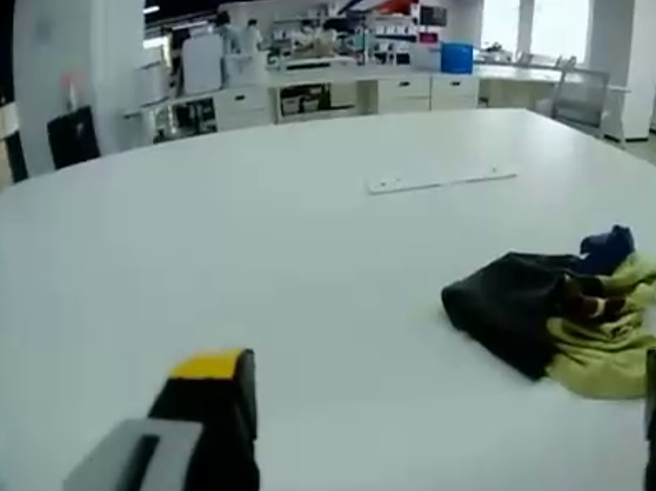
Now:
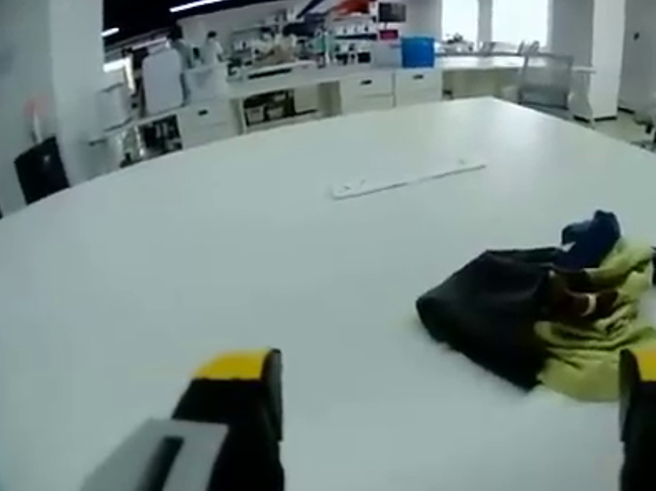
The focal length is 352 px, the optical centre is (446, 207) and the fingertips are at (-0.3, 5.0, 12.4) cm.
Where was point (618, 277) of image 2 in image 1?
[627, 286]
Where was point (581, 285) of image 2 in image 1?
[594, 290]
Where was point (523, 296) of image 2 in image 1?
[539, 294]
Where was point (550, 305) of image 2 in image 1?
[562, 303]
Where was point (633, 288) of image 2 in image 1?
[640, 298]
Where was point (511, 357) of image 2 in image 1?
[529, 350]
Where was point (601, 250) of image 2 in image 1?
[615, 261]
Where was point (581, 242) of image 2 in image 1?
[597, 252]
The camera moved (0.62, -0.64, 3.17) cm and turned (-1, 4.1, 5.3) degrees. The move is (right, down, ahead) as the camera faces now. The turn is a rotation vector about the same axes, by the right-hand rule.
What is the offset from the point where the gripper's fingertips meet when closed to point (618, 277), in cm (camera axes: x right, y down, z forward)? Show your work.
In image 1: (627, 286)
Lens distortion: too large to triangulate
Estimated depth ≈ 29.0 cm
Right of the camera ≈ 15.7 cm
Down from the camera ≈ 6.4 cm
Offset = (right, down, depth) - fingertips = (15.7, 6.4, 29.0) - (-0.3, 5.0, 12.4) = (16.0, 1.4, 16.6) cm
Is that point where the fingertips would close? no
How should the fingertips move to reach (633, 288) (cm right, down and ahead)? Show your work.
In image 1: (640, 298)
Lens distortion: too large to triangulate
Estimated depth ≈ 28.3 cm
Right of the camera ≈ 17.1 cm
Down from the camera ≈ 7.4 cm
Offset = (right, down, depth) - fingertips = (17.1, 7.4, 28.3) - (-0.3, 5.0, 12.4) = (17.4, 2.4, 15.9) cm
Is that point where the fingertips would close? no
